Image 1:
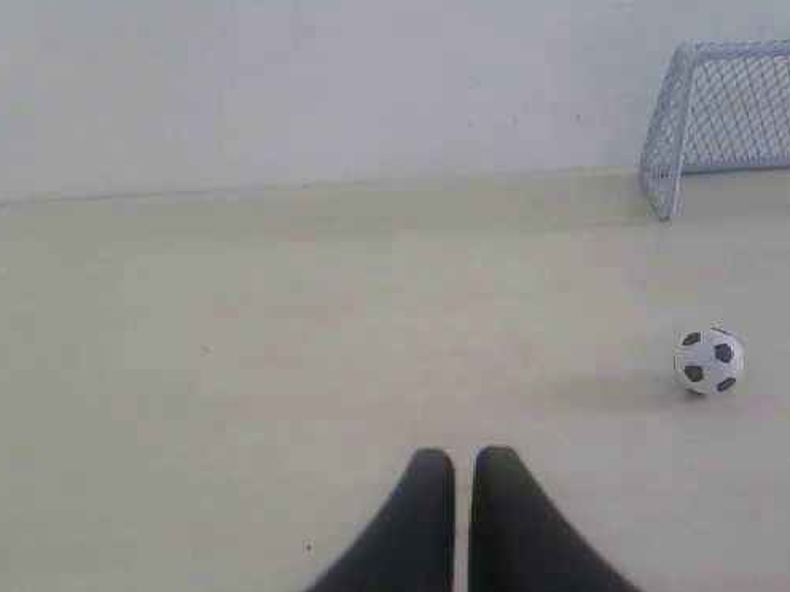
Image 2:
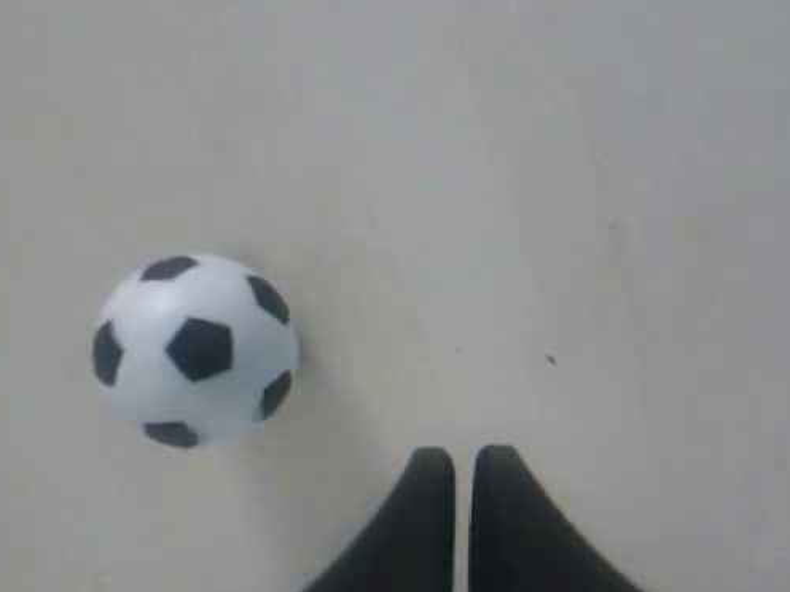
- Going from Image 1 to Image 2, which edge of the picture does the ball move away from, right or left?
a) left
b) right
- b) right
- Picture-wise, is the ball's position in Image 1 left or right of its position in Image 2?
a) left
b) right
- b) right
